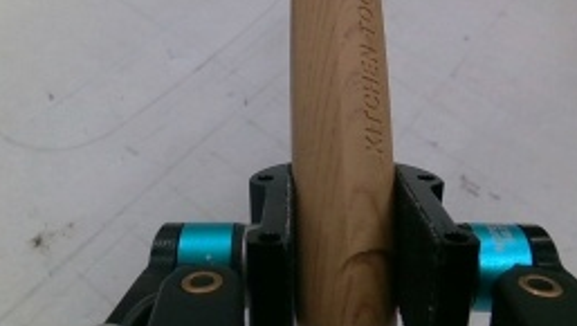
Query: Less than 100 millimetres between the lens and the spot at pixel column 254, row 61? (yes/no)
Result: No.
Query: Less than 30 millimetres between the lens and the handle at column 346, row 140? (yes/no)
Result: No.
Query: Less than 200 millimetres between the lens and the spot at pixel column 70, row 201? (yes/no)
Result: Yes.
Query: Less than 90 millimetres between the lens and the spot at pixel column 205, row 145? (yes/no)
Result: No.
